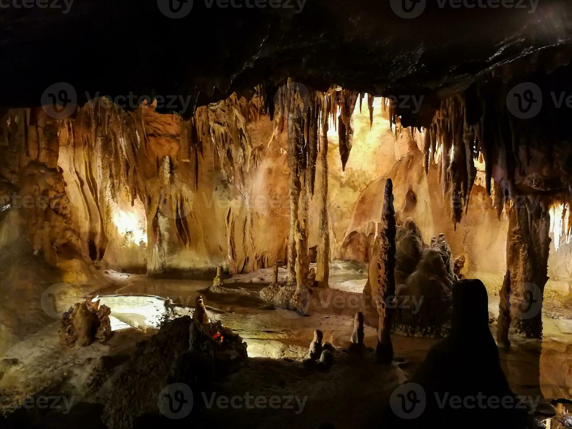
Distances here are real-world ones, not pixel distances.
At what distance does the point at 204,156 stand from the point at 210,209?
187 centimetres

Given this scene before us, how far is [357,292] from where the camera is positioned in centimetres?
1011

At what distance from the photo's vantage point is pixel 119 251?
1308 cm

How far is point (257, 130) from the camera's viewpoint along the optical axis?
41.9 feet

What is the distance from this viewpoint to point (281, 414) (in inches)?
162

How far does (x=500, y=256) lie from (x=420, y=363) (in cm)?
879

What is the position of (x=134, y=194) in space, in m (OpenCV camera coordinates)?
(-4.96, -0.67, 11.71)

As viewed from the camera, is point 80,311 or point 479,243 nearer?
point 80,311

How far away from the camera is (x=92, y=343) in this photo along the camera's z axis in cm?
614

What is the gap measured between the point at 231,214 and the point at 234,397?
8.71 m

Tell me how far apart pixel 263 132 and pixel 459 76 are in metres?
8.49

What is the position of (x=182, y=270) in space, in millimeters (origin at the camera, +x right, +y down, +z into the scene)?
(-3559, 1915, 12266)

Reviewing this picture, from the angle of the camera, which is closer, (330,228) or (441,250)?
(441,250)

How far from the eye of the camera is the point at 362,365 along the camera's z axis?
5.29m

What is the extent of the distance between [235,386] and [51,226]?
5858 mm

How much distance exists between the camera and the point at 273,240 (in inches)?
568

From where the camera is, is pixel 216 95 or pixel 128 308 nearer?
pixel 216 95

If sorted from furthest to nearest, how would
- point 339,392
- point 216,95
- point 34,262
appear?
point 34,262, point 216,95, point 339,392

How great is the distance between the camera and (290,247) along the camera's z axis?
924 cm

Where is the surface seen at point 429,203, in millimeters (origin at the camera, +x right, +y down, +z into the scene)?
(5161, -386, 12852)

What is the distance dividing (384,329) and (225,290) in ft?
19.2

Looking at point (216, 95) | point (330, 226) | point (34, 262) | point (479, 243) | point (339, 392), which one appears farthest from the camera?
point (330, 226)

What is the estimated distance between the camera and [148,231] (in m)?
12.1
